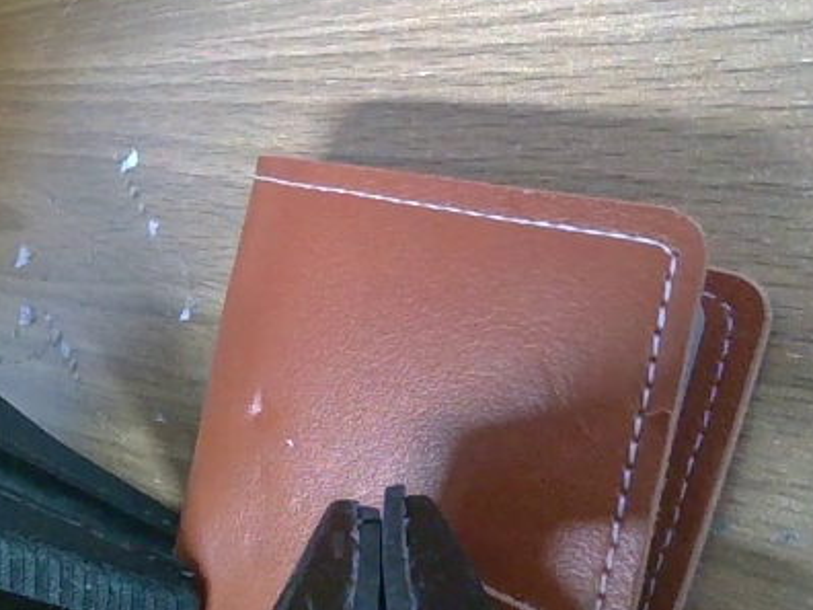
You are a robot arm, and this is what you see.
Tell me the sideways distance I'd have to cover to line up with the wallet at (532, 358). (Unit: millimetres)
18 to the right
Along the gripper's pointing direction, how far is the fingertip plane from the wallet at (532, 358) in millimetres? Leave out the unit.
12
